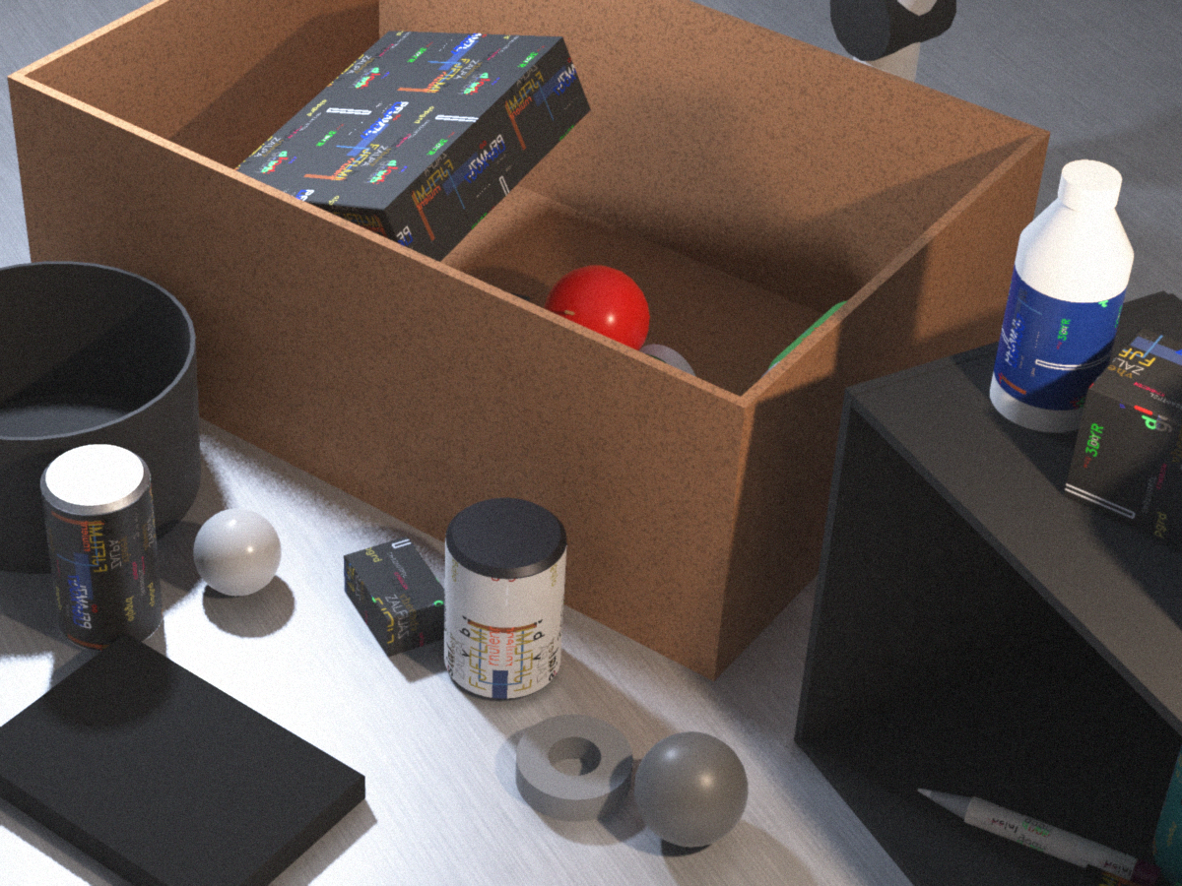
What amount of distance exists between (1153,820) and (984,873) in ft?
0.39

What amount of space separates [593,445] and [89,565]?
0.32m

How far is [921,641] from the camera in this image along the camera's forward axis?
1.40 meters

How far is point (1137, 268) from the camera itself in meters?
1.84

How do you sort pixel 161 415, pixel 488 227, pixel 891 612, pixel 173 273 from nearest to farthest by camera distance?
pixel 891 612, pixel 161 415, pixel 173 273, pixel 488 227

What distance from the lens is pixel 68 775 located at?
4.367 feet

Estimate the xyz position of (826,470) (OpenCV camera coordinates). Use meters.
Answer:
(0.152, 0.017, 1.466)

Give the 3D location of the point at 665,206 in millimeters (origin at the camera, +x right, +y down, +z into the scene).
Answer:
(59, -188, 1807)

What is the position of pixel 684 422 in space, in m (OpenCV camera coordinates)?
(0.055, -0.012, 1.345)

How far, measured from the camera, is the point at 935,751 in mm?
1398

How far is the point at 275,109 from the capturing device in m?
1.82

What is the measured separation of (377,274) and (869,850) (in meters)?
0.47

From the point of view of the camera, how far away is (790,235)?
68.77 inches

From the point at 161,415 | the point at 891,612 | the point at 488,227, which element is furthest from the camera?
the point at 488,227

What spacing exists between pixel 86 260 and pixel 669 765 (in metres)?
0.60

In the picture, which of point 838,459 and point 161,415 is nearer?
point 838,459

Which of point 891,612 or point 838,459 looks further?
point 891,612

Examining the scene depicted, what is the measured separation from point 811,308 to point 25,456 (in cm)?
63.8

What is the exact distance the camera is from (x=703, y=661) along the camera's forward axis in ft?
4.73

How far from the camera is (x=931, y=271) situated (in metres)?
1.48

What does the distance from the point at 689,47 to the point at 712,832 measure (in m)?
0.66

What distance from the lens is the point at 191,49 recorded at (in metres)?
1.71
